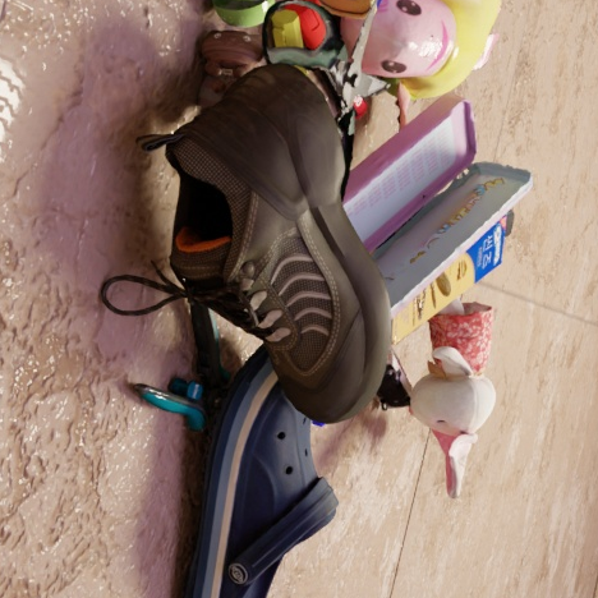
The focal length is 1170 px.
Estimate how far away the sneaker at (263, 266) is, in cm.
69.7
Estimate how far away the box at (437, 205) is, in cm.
92.9
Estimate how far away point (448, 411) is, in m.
1.066
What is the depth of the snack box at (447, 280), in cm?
105.4
